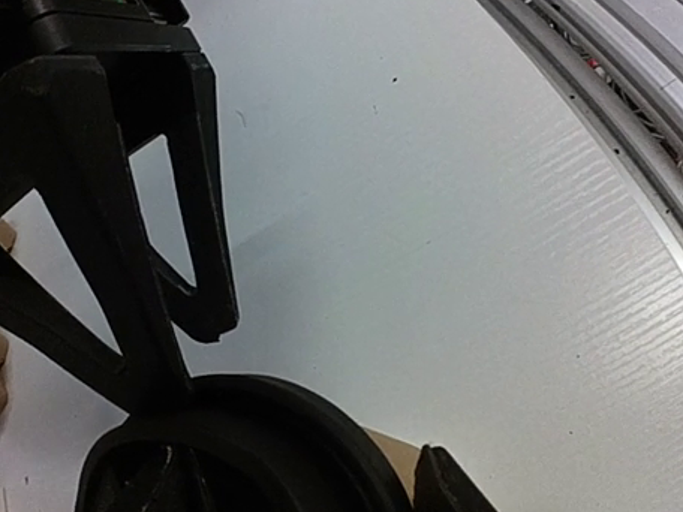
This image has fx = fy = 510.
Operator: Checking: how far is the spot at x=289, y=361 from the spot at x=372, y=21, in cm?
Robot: 18.7 centimetres
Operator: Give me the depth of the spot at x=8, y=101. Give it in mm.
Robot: 65 millimetres
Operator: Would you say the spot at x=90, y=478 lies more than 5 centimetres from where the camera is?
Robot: yes
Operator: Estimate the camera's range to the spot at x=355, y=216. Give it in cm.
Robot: 22.6 centimetres
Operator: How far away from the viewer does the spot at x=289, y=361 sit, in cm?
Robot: 21.6 centimetres
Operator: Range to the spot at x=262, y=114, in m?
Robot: 0.280 metres
